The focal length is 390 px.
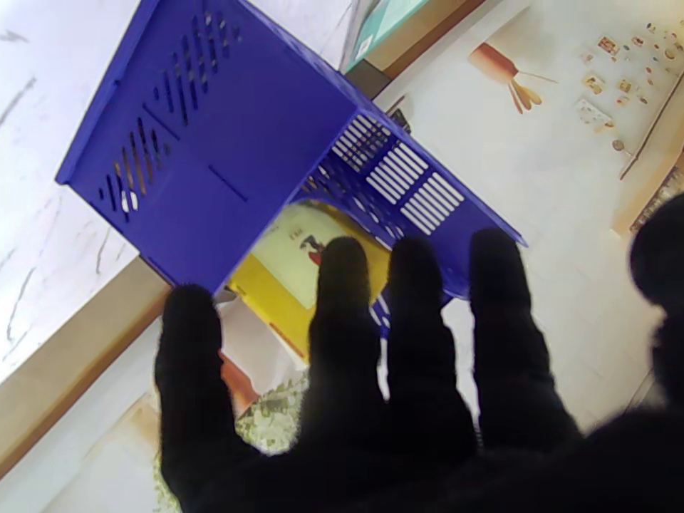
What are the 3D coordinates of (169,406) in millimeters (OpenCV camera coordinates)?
(-44, 38, 101)

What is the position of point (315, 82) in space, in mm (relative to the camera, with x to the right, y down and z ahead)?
(-13, -89, 200)

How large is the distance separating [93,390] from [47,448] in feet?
0.321

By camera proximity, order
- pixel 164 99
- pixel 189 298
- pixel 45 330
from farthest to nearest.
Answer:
pixel 45 330, pixel 164 99, pixel 189 298

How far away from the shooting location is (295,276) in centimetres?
27.2

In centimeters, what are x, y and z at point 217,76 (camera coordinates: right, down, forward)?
(-6.6, -9.6, 20.9)

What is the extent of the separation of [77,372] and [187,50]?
0.546 meters

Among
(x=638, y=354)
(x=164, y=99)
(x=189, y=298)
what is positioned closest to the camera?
(x=189, y=298)

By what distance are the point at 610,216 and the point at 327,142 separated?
0.606 m

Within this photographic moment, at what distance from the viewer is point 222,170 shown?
0.729 feet

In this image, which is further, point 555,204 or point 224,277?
point 555,204

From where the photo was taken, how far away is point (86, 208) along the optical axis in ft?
1.072

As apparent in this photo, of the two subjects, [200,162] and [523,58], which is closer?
[200,162]

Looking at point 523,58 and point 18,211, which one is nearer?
point 18,211

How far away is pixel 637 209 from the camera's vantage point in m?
0.615

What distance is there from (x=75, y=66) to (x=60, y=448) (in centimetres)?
56.8

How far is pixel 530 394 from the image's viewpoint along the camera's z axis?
9.1cm

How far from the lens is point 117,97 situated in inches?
8.85

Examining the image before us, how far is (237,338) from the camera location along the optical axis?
23.57 inches

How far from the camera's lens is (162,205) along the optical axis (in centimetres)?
23.6

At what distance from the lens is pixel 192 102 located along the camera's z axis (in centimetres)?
21.6

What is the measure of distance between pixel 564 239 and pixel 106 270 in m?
0.648

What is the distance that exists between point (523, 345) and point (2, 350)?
1.581ft
